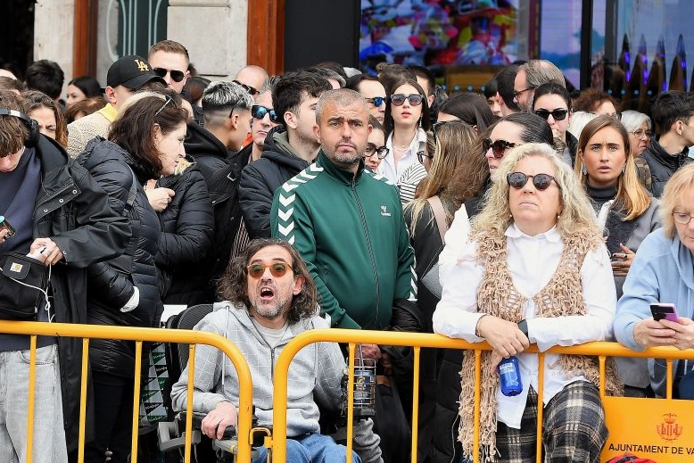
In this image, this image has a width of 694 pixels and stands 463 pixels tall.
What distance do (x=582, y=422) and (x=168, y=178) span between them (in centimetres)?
457

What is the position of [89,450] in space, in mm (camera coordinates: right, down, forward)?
(-1140, 968, 15666)

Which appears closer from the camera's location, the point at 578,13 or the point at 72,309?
the point at 72,309

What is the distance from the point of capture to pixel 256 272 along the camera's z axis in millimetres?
14635

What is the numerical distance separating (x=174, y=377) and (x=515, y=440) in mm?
2805

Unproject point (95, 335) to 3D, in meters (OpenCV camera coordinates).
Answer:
(-1.01, 0.42, 14.28)

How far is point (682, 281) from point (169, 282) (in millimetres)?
4423

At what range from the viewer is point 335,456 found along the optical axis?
1435 cm

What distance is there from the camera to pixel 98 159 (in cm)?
1594

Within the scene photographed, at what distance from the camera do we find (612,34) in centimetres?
3074

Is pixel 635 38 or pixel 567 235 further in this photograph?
pixel 635 38

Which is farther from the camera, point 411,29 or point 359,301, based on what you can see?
point 411,29

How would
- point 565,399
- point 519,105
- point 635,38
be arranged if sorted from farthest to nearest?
point 635,38, point 519,105, point 565,399

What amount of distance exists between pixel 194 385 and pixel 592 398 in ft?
6.35

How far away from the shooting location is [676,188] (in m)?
13.7

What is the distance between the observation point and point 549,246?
13912 millimetres

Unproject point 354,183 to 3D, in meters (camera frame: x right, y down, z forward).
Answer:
(0.03, -0.21, 15.80)

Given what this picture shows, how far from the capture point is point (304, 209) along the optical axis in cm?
1561

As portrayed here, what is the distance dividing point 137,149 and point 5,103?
1.72 m

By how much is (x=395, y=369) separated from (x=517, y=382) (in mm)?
2418

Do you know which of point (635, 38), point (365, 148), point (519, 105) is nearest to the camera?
point (365, 148)

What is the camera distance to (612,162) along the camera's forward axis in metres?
16.5

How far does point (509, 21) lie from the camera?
33.1 meters
